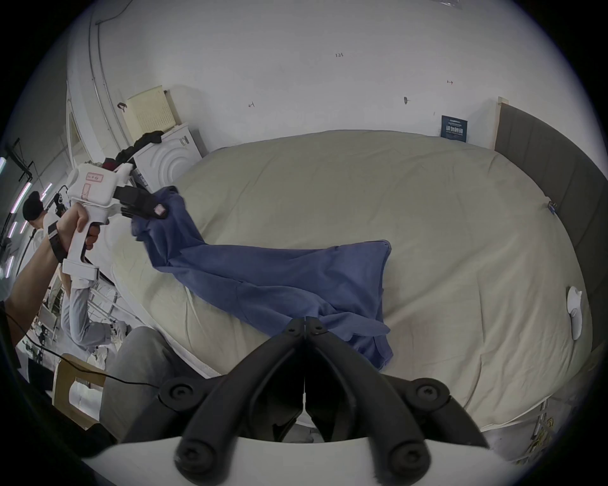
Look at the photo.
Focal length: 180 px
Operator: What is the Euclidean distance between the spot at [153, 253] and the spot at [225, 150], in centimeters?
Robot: 109.0 centimeters.
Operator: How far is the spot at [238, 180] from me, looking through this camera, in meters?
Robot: 0.631 meters.
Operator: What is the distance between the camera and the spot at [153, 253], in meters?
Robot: 0.284 meters.
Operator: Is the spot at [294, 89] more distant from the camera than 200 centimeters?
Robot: No.
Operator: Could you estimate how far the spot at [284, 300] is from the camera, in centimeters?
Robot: 24.1 centimeters.
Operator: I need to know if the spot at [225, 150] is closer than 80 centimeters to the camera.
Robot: No.
